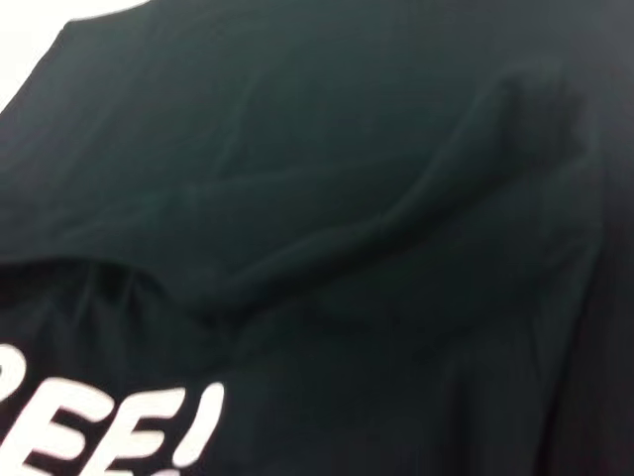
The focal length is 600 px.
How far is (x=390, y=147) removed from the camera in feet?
1.044

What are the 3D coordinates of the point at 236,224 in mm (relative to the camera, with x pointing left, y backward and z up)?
(47, -324, 8)

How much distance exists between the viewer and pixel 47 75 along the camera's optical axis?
55.5cm

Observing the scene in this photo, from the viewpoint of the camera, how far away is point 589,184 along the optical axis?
10.12 inches

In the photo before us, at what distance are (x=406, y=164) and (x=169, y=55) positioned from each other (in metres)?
0.270

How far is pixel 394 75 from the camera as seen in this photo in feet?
1.171

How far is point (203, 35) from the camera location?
0.487 meters

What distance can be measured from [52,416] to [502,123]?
0.258 m

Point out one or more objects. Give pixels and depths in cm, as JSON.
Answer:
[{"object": "black shirt", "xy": [346, 197], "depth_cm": 30.6}]

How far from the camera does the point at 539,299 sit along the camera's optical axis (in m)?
0.236

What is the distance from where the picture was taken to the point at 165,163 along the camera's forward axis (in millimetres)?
389

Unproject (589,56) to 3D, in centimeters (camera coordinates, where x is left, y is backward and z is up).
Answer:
(-13.5, -30.7, 9.3)

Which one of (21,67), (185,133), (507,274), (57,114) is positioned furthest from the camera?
(21,67)

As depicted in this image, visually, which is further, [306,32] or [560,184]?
[306,32]

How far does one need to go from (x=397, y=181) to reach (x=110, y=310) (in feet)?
0.532

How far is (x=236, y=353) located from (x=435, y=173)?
0.126 m

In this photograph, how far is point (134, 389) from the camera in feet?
0.914

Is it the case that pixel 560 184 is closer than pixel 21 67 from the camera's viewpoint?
Yes
